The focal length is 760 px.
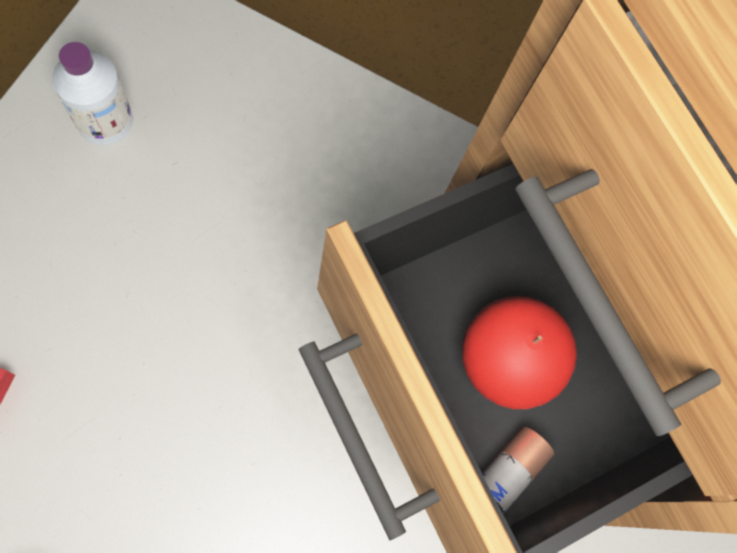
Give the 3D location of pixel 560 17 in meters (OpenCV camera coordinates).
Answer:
(0.084, -0.113, 0.335)

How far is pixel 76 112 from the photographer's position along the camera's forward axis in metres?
0.79

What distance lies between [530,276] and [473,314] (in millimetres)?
51

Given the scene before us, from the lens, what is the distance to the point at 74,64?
2.436 ft

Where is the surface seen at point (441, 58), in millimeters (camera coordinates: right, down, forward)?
(161, -480, 1679)

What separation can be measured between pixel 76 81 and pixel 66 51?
30 mm

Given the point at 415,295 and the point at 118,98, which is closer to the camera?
the point at 415,295

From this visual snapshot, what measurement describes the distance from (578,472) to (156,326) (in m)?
0.48

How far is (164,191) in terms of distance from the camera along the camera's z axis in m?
0.85

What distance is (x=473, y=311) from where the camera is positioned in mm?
530

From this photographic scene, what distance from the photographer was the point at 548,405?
1.694 ft

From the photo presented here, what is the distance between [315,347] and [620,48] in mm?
239

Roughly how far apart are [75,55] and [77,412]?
1.166ft

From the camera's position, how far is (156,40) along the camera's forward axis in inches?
35.67

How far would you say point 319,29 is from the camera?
166.6 centimetres

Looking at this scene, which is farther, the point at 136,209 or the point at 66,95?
the point at 136,209

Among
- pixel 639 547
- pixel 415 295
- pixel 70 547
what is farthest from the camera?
pixel 639 547

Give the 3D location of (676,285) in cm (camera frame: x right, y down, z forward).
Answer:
(12.8, 0.4, 31.8)

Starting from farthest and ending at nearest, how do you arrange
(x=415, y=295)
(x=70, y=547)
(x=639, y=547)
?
(x=639, y=547), (x=70, y=547), (x=415, y=295)

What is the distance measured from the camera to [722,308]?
0.971 ft

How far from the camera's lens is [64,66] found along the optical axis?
29.31 inches

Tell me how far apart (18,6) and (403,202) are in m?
1.17
